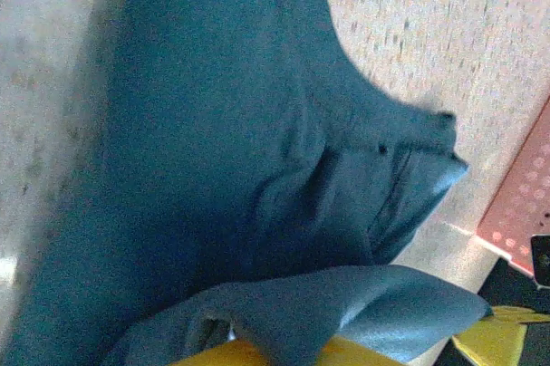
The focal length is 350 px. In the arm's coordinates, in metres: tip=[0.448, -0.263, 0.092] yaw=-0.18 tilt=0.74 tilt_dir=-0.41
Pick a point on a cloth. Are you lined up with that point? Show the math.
Cloth: at (252, 162)
Going straight down, the gripper lands at: (172, 227)
Error right in the image ≈ 0.039 m
Error up in the image ≈ 0.015 m
Image right, in the arm's axes = (cos(yaw), sin(yaw)) = (cos(-0.18), sin(-0.18)) = (0.984, -0.179)
Image up, in the arm's axes = (-sin(yaw), cos(yaw)) = (0.179, 0.984)
Move = error right × image right + error up × image up = 0.039 × (0.984, -0.179) + 0.015 × (0.179, 0.984) = (0.041, 0.008) m
Goal = tip + move = (0.448, -0.263) + (0.041, 0.008) = (0.489, -0.255) m
Length of the move = √(0.041² + 0.008²) = 0.042 m
Lined up (within 0.02 m)? 0.042 ≥ 0.02, so no
